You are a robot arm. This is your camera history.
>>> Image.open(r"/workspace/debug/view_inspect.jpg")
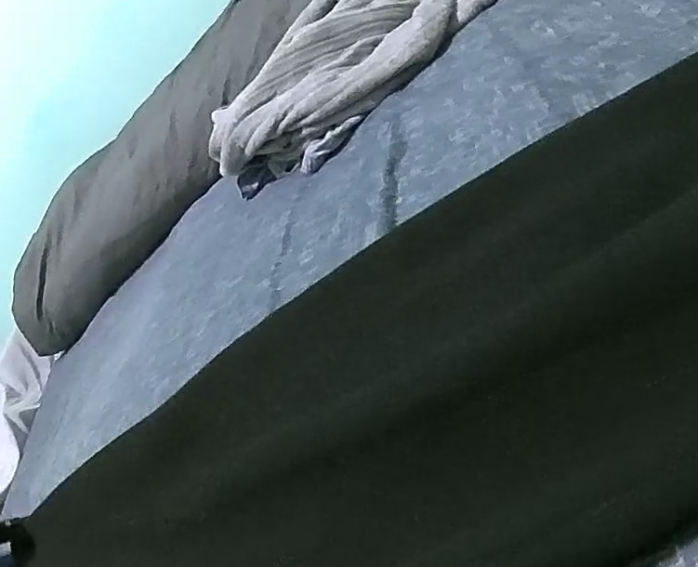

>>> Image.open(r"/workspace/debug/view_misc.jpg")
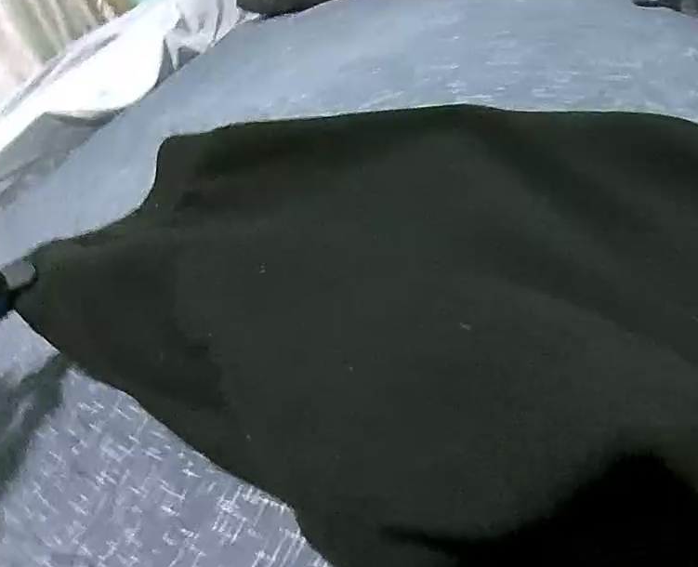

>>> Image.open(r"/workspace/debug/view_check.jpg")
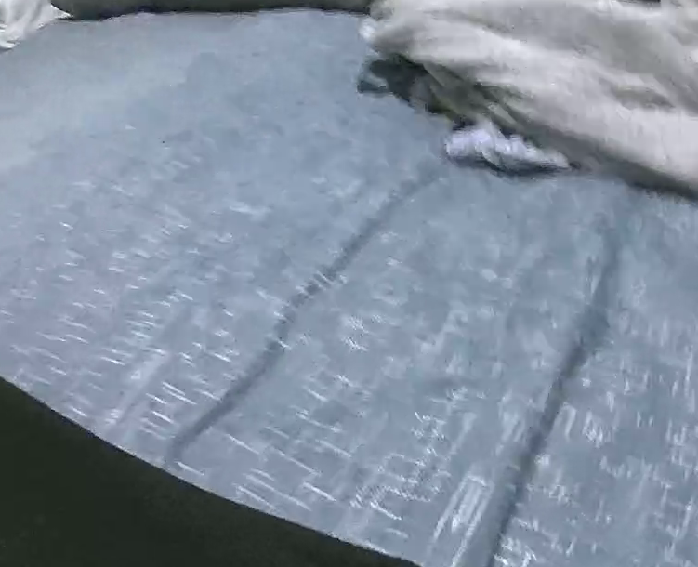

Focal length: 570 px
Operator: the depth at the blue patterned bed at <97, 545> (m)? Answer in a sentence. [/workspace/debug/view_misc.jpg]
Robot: It's roughly 0.210 metres from the lens.
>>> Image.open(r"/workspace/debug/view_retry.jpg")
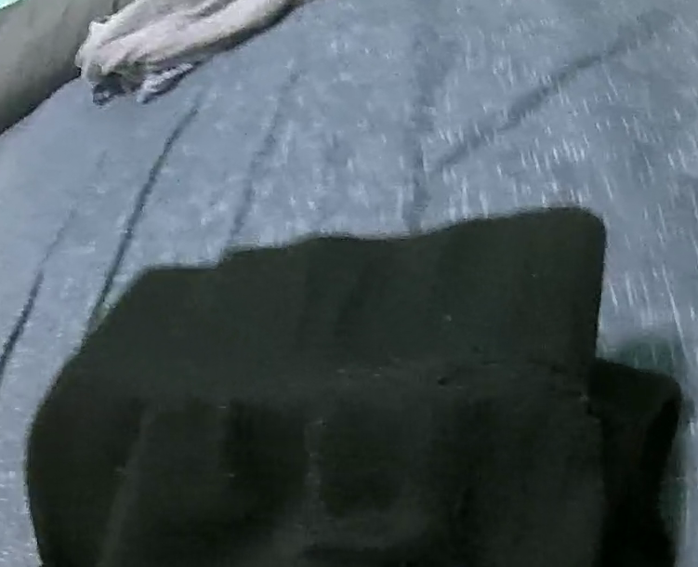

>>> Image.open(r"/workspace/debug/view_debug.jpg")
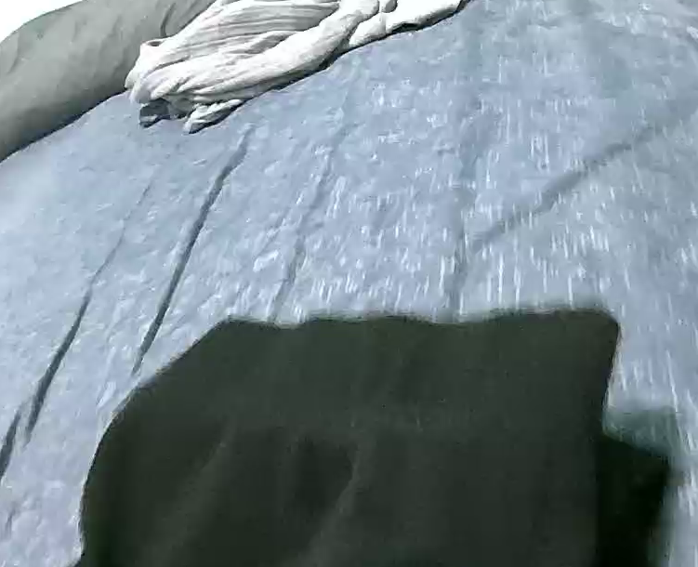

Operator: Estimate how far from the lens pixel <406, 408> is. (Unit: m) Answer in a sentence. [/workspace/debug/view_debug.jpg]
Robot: I'd say 0.177 metres.
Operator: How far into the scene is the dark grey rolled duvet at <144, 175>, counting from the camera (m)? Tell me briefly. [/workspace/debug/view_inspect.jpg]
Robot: Close to 0.875 metres.
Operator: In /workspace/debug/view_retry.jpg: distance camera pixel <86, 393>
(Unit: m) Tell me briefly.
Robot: Maybe 0.205 metres.
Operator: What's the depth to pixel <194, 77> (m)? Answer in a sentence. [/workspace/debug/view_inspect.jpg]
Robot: It's about 0.842 metres away.
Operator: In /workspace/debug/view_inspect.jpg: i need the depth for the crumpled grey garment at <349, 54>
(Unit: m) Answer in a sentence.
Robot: I'd say 0.528 metres.
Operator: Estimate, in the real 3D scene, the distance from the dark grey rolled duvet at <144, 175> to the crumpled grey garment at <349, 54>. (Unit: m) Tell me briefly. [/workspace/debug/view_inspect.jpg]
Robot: Estimated: 0.473 metres.
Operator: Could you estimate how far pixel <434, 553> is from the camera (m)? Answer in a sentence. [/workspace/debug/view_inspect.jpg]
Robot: It's roughly 0.146 metres from the lens.
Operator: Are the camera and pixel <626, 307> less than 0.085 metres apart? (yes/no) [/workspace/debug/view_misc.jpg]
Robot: no
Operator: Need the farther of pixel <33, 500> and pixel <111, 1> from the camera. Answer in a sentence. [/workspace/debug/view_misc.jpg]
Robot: It's pixel <111, 1>.
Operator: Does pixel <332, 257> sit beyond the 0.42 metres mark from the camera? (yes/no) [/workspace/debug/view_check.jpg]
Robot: no
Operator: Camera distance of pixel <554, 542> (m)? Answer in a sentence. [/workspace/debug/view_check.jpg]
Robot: I'd say 0.150 metres.
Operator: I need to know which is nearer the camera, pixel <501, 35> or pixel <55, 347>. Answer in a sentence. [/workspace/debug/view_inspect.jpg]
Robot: That would be pixel <501, 35>.
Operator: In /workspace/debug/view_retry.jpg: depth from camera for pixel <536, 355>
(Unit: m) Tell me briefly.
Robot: Approximately 0.130 metres.
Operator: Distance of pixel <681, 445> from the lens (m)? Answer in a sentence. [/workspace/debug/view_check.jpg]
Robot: It's roughly 0.172 metres from the lens.
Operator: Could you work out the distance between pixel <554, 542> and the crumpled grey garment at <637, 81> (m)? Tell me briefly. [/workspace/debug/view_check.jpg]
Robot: Best guess: 0.299 metres.
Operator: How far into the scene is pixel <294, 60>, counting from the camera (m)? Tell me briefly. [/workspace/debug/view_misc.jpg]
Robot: Approximately 0.692 metres.
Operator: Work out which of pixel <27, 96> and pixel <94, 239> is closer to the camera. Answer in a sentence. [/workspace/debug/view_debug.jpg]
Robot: Pixel <94, 239> is the nearer one.
